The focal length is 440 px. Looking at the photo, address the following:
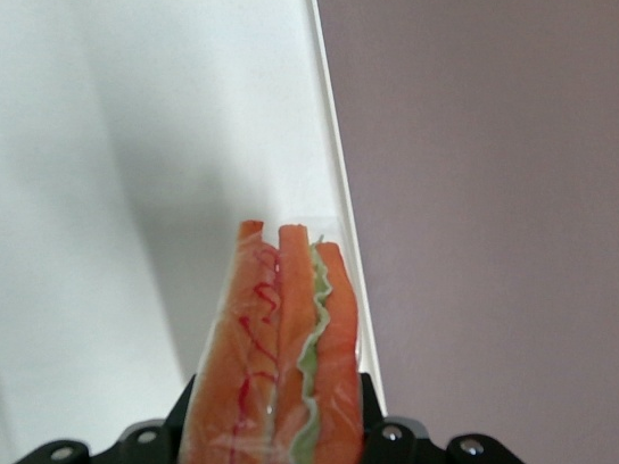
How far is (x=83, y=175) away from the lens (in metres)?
0.29

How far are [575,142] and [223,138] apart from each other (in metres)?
0.26

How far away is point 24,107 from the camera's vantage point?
279 mm

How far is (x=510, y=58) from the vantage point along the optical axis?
1.054 ft

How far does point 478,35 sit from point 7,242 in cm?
35.3

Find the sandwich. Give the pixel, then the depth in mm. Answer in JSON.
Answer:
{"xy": [279, 365], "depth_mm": 126}

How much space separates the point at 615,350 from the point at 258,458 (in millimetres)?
357

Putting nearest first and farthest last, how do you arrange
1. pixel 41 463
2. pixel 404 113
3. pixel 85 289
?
pixel 41 463, pixel 85 289, pixel 404 113

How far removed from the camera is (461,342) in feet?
1.08

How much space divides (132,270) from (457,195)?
23.5cm

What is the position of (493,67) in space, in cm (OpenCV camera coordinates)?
(13.4, -12.0, 32.0)

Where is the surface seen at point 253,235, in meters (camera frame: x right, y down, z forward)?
(-0.023, 0.002, 0.179)

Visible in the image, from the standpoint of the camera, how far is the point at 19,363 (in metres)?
0.29

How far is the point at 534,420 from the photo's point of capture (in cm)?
34.1

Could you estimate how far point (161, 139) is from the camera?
0.29 m

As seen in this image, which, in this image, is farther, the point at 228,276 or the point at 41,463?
the point at 228,276

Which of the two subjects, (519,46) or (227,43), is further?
(519,46)

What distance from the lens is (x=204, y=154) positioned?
0.29 meters
